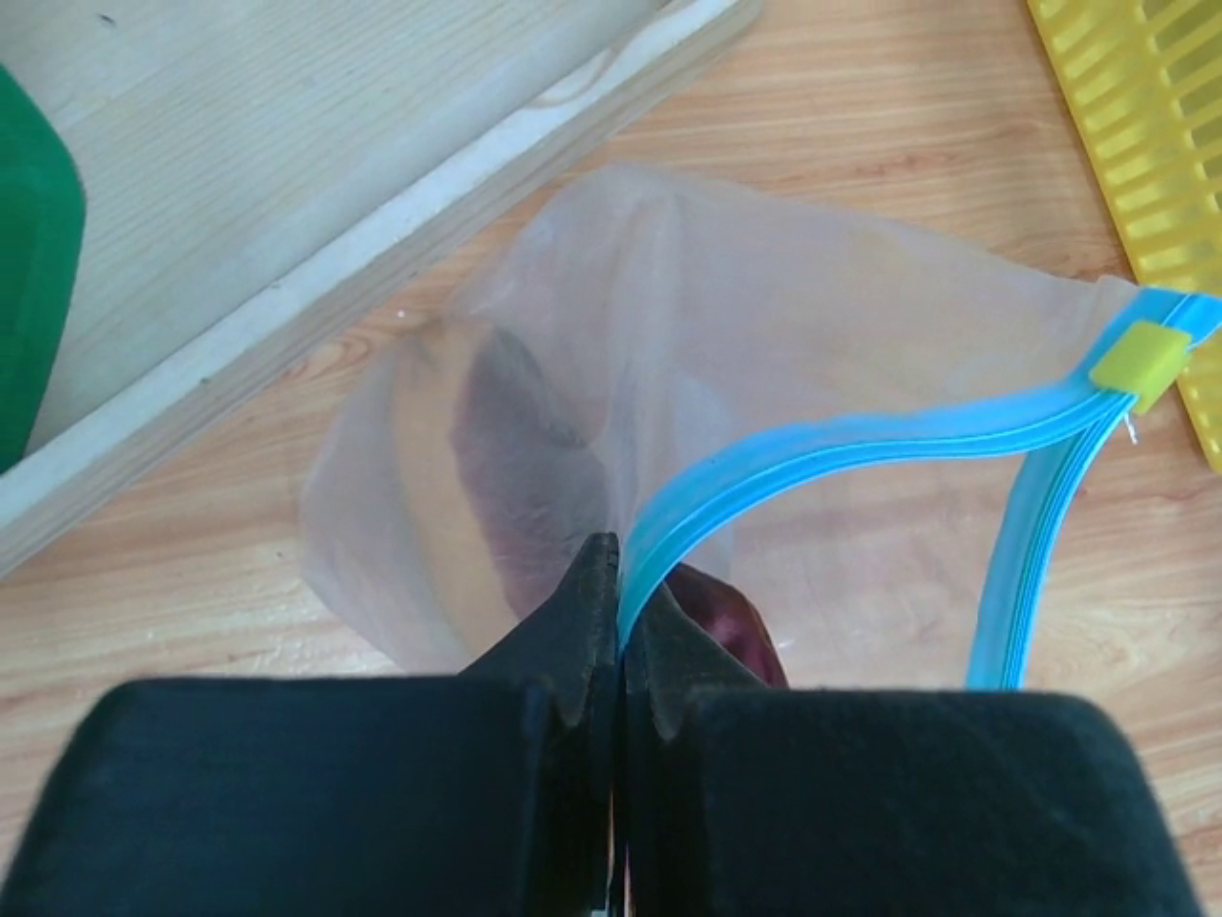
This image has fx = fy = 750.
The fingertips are 8.1 in off the table.
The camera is 14.0 in above the table.
